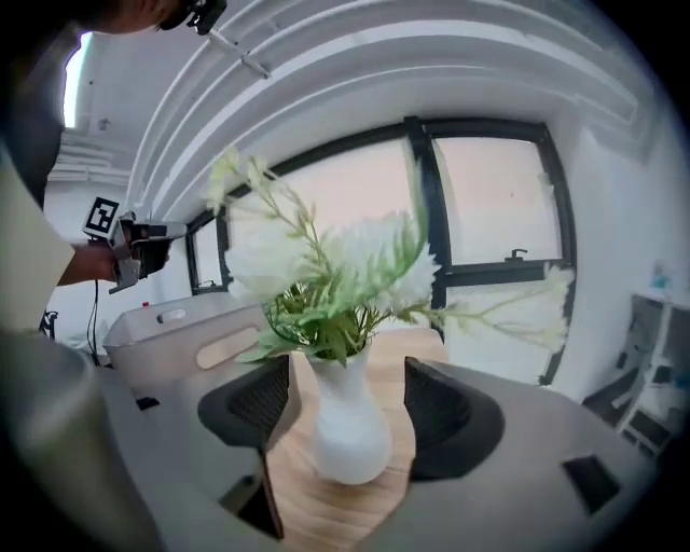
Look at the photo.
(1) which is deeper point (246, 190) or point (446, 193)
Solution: point (246, 190)
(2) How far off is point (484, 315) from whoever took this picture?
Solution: 0.707 m
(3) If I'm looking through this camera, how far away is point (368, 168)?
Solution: 0.828 m
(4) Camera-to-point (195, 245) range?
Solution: 1.558 m
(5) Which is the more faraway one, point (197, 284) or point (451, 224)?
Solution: point (197, 284)
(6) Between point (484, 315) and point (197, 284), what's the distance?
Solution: 2.732 m
